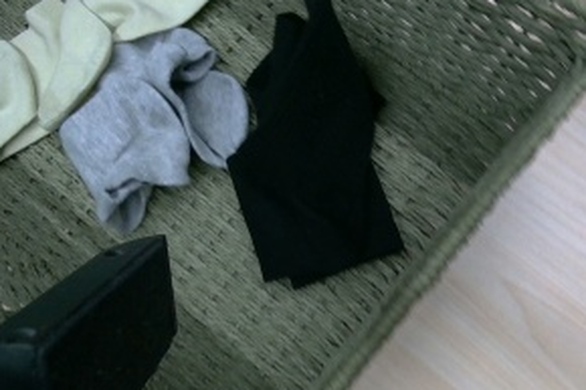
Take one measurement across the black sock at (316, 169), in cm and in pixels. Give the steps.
Physical span ≈ 14.7 cm
Edges: (273, 37), (348, 267)
Span in the image = √((348 − 273)² + (267 − 37)²) = 242 px
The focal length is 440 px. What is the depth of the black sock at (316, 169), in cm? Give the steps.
Distance = focal length × physical span / span in the image = 440 × 14.7 / 242 = 26.7 cm
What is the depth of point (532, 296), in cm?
26.8
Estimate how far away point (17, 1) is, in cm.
31.2
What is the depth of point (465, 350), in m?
0.265
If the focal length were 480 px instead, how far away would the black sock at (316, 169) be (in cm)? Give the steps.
Distance = focal length × physical span / span in the image = 480 × 14.7 / 242 = 29.2 cm
